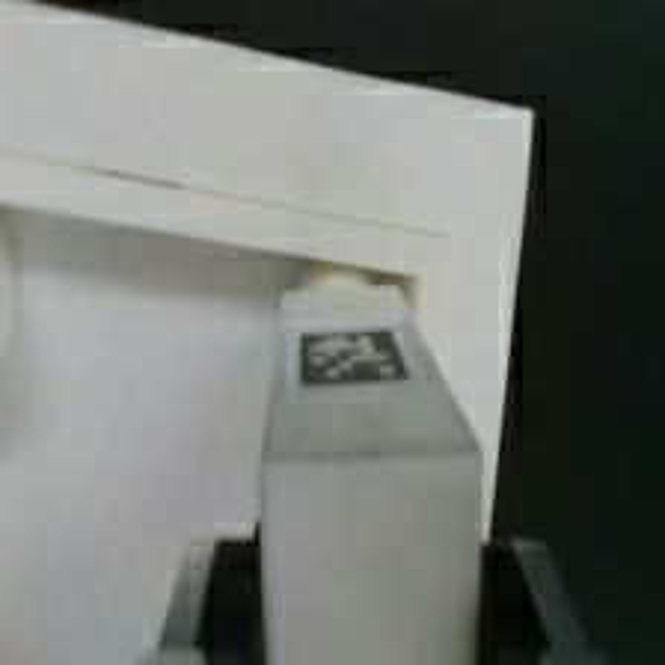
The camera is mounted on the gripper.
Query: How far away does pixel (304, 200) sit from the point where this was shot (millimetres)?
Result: 123 mm
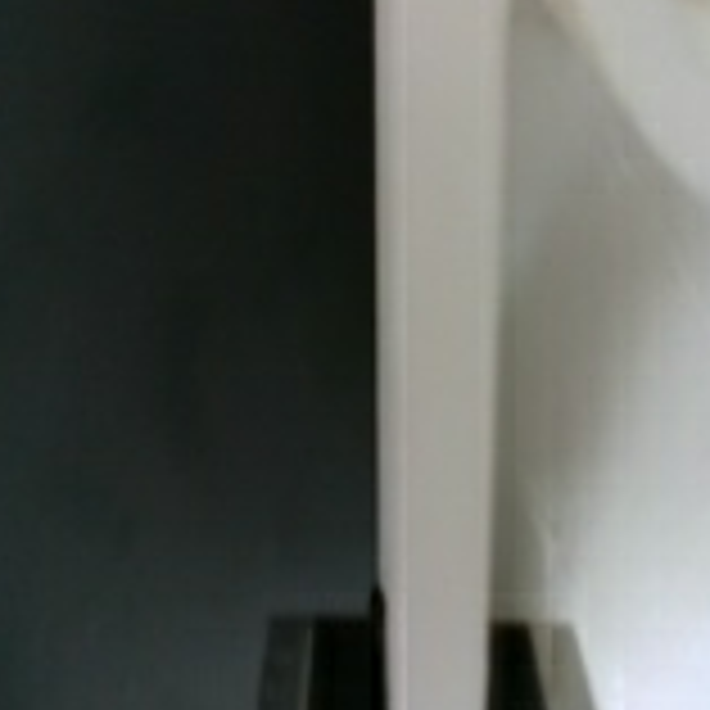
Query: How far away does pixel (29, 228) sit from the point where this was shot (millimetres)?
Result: 158 mm
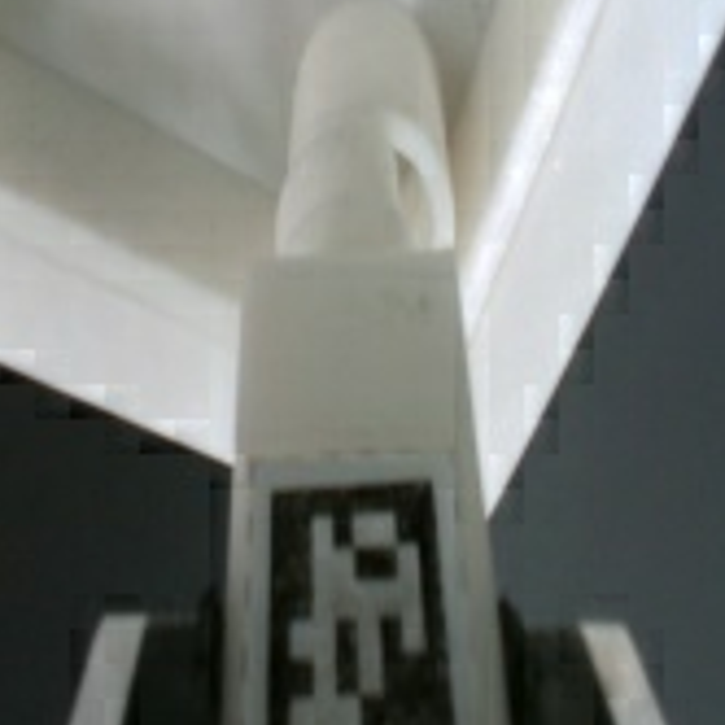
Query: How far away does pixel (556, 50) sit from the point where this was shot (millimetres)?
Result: 122 mm
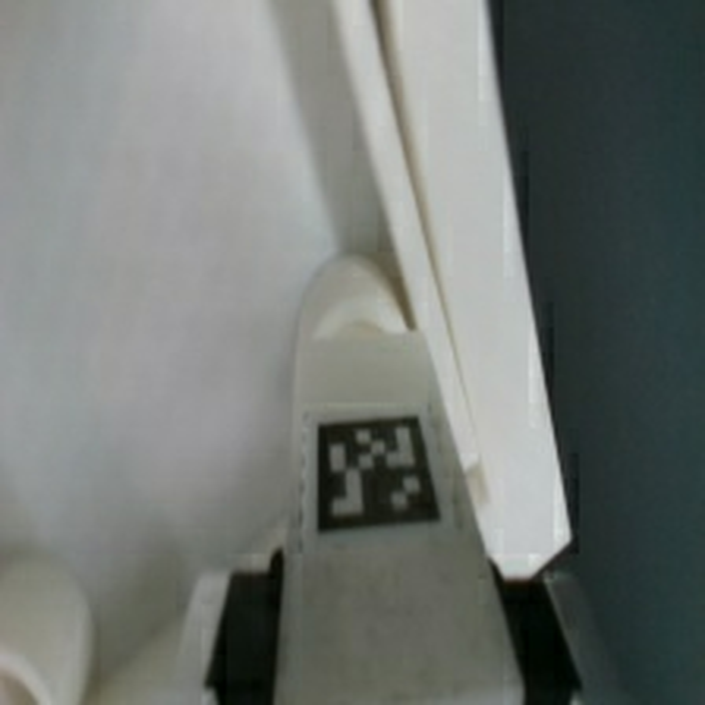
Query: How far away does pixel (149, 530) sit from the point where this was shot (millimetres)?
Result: 163 mm
